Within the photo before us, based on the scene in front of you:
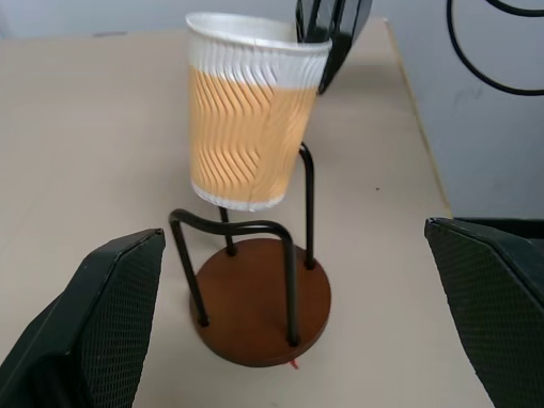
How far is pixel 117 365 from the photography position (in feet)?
0.234

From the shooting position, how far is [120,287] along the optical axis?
0.243ft

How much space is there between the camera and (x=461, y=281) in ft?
0.301

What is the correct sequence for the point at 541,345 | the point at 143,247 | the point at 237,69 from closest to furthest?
1. the point at 541,345
2. the point at 143,247
3. the point at 237,69

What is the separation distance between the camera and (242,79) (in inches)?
7.54

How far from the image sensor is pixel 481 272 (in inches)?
3.28

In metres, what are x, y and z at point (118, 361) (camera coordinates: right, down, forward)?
(-0.027, 0.027, 0.072)

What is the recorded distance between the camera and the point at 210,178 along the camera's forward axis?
0.229 m

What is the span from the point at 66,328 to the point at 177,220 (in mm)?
157

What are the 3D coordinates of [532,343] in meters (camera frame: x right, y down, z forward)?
(0.041, 0.022, 0.069)

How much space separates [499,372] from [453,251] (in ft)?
0.084

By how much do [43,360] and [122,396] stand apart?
21 millimetres

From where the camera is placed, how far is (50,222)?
1.187 ft

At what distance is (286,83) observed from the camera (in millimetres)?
195

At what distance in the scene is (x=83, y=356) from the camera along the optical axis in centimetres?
6.1

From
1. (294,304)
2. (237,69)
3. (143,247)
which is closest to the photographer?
(143,247)

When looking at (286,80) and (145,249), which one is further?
(286,80)

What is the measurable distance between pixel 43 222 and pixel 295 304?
0.828 feet

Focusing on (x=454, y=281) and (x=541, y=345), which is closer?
(x=541, y=345)

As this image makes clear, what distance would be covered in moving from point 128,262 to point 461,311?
0.070 meters

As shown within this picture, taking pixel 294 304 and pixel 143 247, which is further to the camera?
pixel 294 304

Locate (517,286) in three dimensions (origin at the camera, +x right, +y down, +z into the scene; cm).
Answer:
(4.0, 1.4, 7.2)
